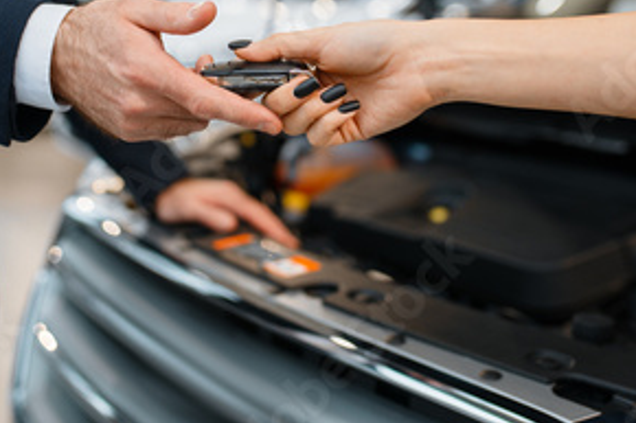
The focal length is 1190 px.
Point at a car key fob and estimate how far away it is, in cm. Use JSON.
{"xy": [255, 75], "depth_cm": 80.7}
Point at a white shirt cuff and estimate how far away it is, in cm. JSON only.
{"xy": [38, 58], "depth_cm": 78.4}
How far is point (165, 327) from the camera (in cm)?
99.5
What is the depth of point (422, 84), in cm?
83.6
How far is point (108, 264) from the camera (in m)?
1.107
